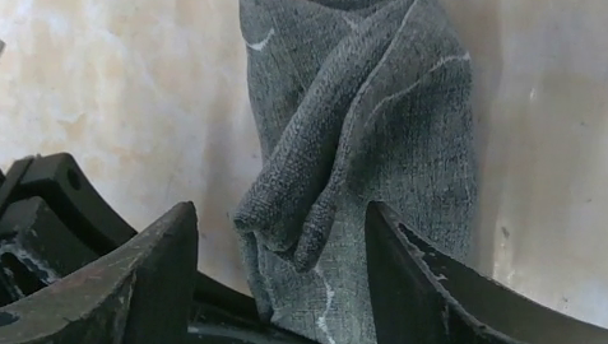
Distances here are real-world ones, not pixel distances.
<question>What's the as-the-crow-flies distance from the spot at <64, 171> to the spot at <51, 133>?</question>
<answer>About 14.2 cm.</answer>
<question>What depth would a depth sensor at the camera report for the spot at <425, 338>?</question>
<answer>The depth is 8.5 cm.</answer>
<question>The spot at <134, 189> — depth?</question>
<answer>Approximately 27.3 cm.</answer>
